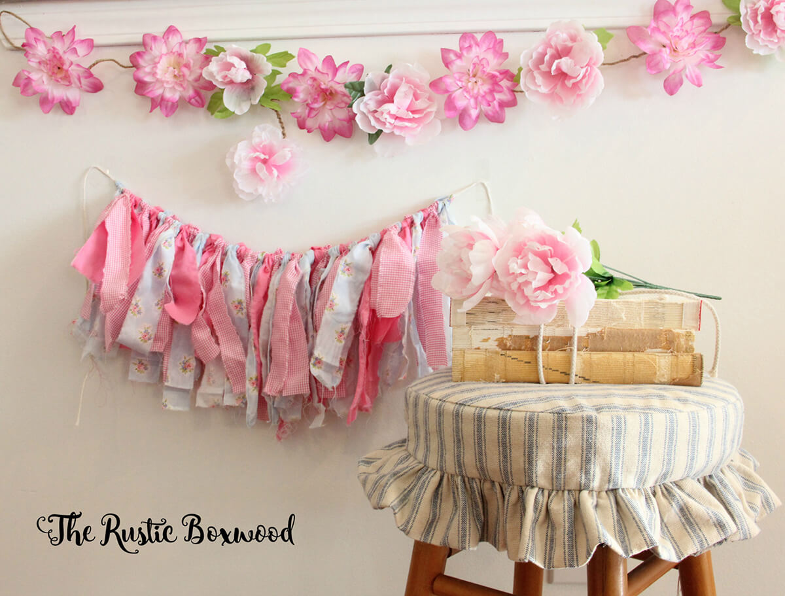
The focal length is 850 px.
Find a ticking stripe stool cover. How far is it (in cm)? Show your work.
Pixel: (572, 470)
Opposite edges: (361, 464), (769, 489)
Size in pixels = √((769 − 361)² + (489 − 464)²) = 409 px
Physical size ≈ 34.2 cm
Depth = focal length × physical size ÷ size in pixels = 850 × 34.2 ÷ 409 = 71.1 cm
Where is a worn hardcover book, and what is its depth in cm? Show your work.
Pixel: (584, 368)
Opposite edges: (452, 365), (702, 369)
Size in pixels = √((702 − 452)² + (369 − 365)²) = 250 px
Physical size ≈ 23.6 cm
Depth = focal length × physical size ÷ size in pixels = 850 × 23.6 ÷ 250 = 80.2 cm
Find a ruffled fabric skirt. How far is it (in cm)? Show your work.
Pixel: (568, 511)
Opposite edges: (370, 502), (769, 511)
Size in pixels = √((769 − 370)² + (511 − 502)²) = 399 px
Physical size ≈ 33.2 cm
Depth = focal length × physical size ÷ size in pixels = 850 × 33.2 ÷ 399 = 70.7 cm
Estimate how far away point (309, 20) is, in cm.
105.1
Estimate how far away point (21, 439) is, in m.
1.12
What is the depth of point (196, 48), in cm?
104.6
